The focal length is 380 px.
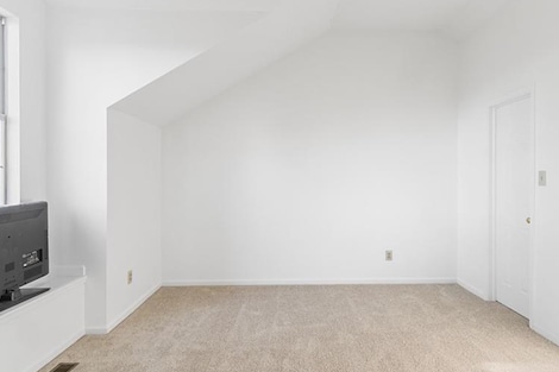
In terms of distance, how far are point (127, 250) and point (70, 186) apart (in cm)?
78

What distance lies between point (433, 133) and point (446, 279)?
1.75 metres

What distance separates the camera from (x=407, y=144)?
443cm

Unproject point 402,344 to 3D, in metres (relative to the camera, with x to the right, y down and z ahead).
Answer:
(0.93, 1.19, 2.80)

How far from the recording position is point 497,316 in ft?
10.8

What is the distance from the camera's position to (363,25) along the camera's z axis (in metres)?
4.21

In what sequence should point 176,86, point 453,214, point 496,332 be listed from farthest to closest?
point 453,214 > point 176,86 > point 496,332

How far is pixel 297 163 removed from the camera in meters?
4.50

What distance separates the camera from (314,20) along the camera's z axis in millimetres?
3838

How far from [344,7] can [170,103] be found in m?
1.98

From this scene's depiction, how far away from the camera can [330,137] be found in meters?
4.48

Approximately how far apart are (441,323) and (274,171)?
7.84 ft

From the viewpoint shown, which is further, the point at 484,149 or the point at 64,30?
the point at 484,149

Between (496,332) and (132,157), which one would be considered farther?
(132,157)

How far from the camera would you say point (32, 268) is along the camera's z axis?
2735 mm

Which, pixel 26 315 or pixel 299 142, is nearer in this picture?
pixel 26 315

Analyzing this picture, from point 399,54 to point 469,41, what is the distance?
0.77m

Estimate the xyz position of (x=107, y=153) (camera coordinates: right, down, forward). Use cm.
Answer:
(-139, -26, 320)

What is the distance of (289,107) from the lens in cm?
448

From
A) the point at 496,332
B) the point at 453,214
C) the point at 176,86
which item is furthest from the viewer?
the point at 453,214

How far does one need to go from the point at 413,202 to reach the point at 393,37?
197 centimetres

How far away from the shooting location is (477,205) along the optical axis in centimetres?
394

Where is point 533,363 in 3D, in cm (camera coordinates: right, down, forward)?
(170, 119, 243)
